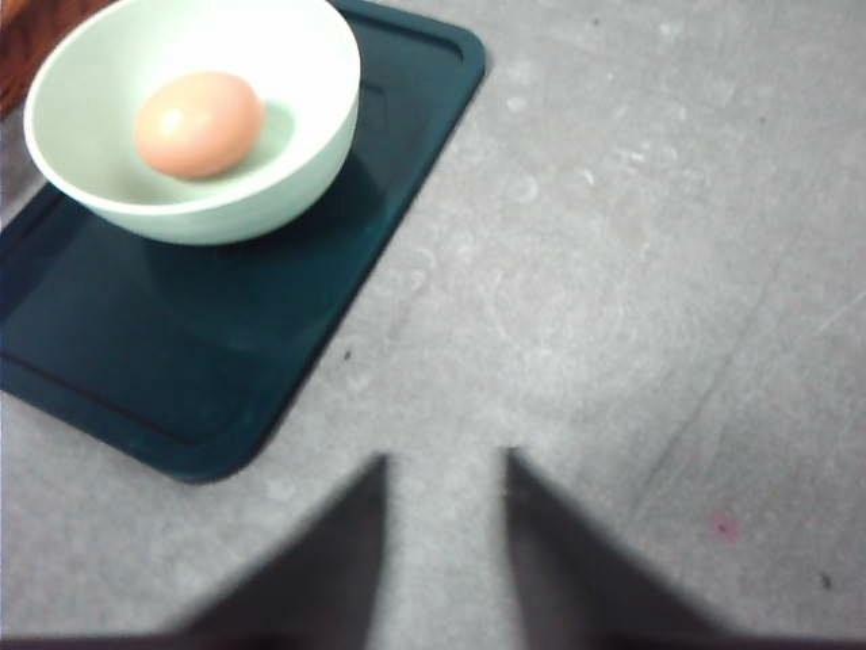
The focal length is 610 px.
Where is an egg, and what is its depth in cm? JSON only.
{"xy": [199, 122], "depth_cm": 26.0}
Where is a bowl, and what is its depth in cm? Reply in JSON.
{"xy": [292, 48], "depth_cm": 27.7}
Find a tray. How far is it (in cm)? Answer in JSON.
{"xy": [172, 351], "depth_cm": 25.5}
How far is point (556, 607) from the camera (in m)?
0.07
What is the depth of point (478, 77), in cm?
32.4
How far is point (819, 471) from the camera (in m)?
0.23
